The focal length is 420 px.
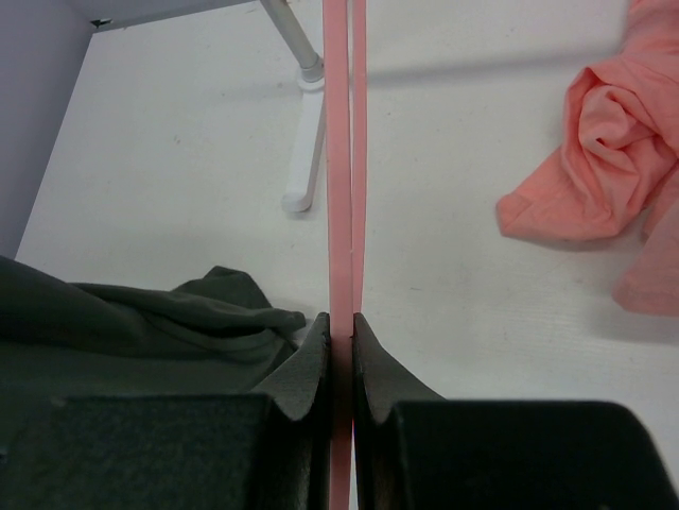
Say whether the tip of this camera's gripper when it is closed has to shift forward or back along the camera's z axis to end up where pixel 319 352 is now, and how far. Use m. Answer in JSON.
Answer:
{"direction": "back", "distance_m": 0.041}

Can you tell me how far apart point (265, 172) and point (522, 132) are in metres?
0.314

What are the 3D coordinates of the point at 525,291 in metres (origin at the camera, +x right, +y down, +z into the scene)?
(0.169, 0.028, 0.395)

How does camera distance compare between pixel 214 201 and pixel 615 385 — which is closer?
pixel 615 385

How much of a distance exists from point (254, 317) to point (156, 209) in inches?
11.15

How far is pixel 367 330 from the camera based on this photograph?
0.429ft

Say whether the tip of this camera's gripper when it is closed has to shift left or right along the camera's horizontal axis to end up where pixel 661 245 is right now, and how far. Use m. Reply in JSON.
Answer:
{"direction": "right", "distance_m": 0.188}

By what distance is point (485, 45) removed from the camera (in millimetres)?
478

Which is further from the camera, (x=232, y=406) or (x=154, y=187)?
(x=154, y=187)

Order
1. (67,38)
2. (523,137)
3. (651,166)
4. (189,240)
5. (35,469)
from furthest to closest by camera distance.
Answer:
(67,38), (189,240), (523,137), (651,166), (35,469)

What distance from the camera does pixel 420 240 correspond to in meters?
0.447

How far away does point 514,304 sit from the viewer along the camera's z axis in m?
0.396

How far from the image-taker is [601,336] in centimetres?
36.3

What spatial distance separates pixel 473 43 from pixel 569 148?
0.639 feet

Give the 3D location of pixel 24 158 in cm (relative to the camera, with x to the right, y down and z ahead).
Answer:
(-59.0, -18.8, 75.3)

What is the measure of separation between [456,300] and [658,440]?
0.640 feet

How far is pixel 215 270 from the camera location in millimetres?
522

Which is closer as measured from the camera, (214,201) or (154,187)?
(214,201)

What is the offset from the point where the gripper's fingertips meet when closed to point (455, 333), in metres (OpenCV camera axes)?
(0.107, 0.052, 0.260)

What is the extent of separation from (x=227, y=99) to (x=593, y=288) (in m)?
0.536

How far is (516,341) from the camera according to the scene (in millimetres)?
387

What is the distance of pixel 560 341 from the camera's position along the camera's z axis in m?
0.373

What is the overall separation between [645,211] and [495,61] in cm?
23.0

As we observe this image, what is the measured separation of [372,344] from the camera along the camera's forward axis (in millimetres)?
116

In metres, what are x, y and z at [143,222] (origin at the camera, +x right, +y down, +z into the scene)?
(-0.302, -0.058, 0.614)

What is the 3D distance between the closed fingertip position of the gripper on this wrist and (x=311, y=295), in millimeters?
333

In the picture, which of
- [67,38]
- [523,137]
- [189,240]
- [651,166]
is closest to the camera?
[651,166]
